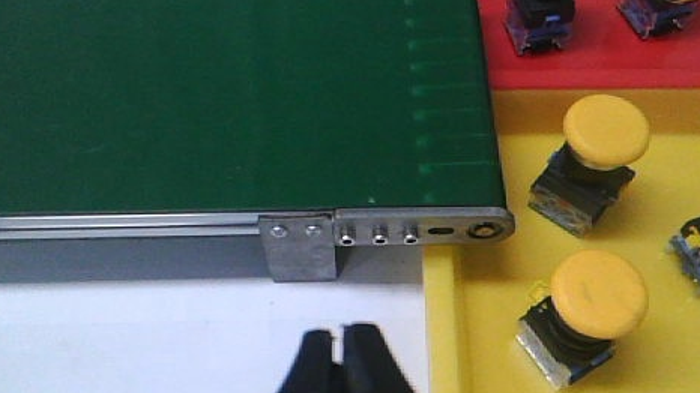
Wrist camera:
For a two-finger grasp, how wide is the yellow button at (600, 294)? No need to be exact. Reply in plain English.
Width-wise, the yellow button at (600, 294) comes in at 37 mm.
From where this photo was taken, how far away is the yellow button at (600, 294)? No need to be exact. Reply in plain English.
From the lens, the yellow button at (600, 294) is about 297 mm away.
